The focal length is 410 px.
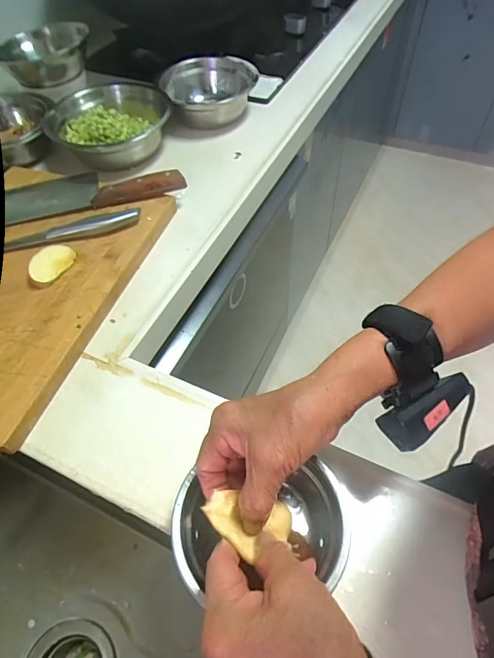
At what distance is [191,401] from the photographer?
16.49 inches

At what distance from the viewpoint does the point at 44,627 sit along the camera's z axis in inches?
19.42

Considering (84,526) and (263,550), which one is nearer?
(263,550)

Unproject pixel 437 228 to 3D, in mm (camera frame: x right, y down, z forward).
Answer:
(788, -416, 1689)

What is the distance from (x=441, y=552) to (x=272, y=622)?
198mm

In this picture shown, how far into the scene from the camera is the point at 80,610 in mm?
501

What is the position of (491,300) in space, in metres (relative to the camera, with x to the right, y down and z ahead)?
(0.159, -0.019, 0.267)

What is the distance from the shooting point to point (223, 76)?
77.4cm

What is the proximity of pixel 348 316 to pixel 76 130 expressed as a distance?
1.05 m

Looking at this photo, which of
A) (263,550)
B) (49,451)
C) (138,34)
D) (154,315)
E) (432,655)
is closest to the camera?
(263,550)

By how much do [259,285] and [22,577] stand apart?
1.12 meters

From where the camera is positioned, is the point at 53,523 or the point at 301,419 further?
the point at 53,523

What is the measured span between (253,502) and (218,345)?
114.0cm

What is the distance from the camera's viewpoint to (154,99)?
682 millimetres

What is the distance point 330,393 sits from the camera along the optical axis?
26.7cm

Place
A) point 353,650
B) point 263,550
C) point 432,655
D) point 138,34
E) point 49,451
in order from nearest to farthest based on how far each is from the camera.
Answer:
1. point 353,650
2. point 263,550
3. point 432,655
4. point 49,451
5. point 138,34

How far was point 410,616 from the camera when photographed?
31.1cm

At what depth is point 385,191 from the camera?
171.9 cm

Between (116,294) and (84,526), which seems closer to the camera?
(116,294)

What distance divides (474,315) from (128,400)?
1.065 feet

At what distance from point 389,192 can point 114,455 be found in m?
1.67

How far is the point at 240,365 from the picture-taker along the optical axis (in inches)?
55.39

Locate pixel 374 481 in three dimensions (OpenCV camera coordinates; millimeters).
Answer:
(113, 135, 362)
